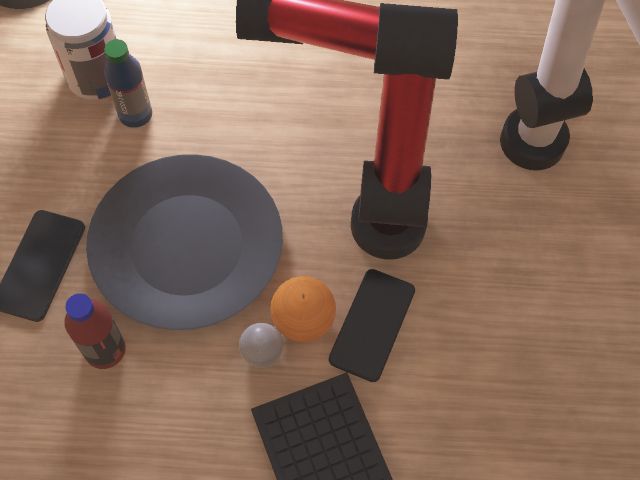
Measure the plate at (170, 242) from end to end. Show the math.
True size ≈ 26.2 cm
Opposite edges: (87, 242), (282, 242)
Apparent size = 282 − 87 = 195 px
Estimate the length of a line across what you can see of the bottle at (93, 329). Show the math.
True size ≈ 5.0 cm
Opposite edges: (75, 342), (112, 318)
Apparent size = √((112 − 75)² + (342 − 318)²) = 44 px
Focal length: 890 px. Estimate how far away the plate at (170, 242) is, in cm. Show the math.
Distance = focal length × true size ÷ apparent size = 890 × 26.2 ÷ 195 = 119.6 cm
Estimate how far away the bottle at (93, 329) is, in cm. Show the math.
Distance = focal length × true size ÷ apparent size = 890 × 5.0 ÷ 44 = 101.1 cm
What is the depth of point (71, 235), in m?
1.21
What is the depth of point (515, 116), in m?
1.28
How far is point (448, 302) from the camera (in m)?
1.19
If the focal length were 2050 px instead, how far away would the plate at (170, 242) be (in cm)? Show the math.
Distance = focal length × true size ÷ apparent size = 2050 × 26.2 ÷ 195 = 275.4 cm
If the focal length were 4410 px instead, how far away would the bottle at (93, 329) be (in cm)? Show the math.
Distance = focal length × true size ÷ apparent size = 4410 × 5.0 ÷ 44 = 501.1 cm
